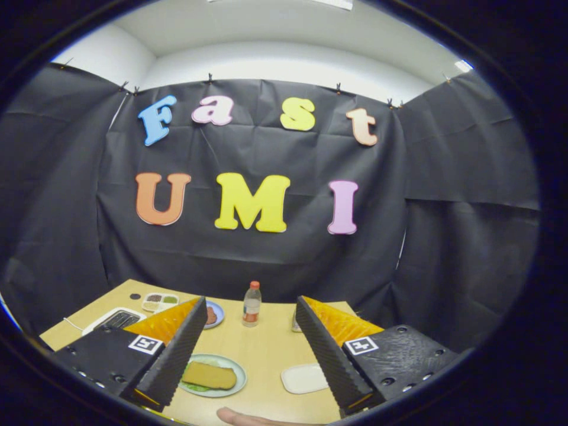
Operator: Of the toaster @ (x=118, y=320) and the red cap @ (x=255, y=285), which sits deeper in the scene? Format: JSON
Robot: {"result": "red cap"}
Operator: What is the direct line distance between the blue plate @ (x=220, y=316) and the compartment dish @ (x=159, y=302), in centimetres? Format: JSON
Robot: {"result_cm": 28.9}
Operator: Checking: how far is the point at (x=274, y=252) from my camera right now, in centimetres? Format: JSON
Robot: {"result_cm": 93.2}
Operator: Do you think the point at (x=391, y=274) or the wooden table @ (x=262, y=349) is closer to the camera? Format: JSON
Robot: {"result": "wooden table @ (x=262, y=349)"}
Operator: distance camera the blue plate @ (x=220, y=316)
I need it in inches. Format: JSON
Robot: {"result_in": 24.2}
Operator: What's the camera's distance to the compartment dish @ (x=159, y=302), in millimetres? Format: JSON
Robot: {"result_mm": 604}
